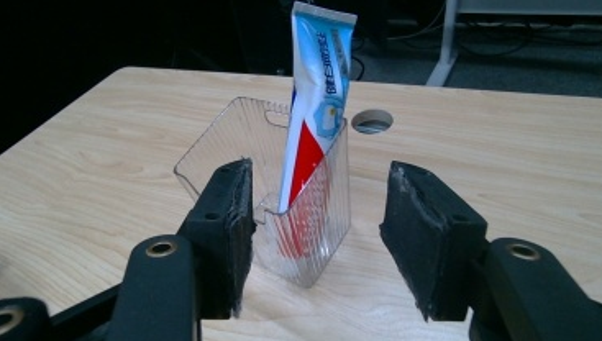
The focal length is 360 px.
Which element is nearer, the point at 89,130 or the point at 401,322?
the point at 401,322

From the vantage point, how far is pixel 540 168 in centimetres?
34.1

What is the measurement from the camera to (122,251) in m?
0.357

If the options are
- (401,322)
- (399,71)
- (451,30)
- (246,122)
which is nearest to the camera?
(401,322)

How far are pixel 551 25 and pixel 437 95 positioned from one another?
1676 millimetres

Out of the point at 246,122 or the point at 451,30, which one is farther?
the point at 451,30

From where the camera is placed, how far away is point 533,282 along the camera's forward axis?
0.061 metres

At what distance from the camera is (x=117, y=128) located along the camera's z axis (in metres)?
0.539

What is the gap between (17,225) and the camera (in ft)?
1.377

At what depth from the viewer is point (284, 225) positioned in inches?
8.84

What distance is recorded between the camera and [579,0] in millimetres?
1291

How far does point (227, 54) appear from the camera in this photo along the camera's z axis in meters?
1.796

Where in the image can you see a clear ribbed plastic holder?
[215, 148]

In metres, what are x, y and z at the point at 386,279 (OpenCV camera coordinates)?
(0.068, 0.088, 0.286)

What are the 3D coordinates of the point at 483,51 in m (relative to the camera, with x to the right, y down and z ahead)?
(0.829, -0.542, 1.650)

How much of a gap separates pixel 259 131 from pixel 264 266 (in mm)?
119

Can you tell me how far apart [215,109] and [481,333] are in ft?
1.641

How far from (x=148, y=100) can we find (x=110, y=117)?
65 millimetres
